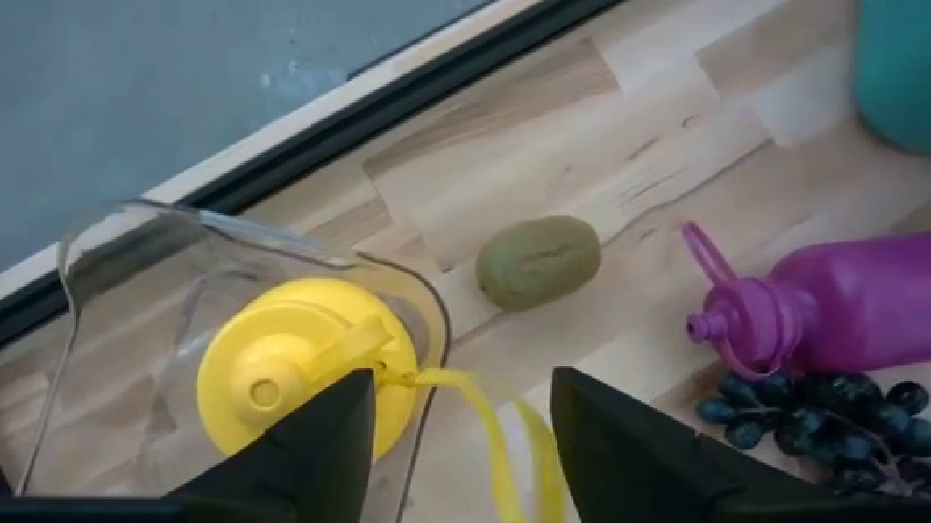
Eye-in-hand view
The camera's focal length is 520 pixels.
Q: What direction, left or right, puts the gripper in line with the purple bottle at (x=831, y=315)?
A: right
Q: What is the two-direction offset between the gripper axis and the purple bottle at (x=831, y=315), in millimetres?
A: 201 right, 45 down
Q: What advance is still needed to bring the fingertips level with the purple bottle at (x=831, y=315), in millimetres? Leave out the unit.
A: 150
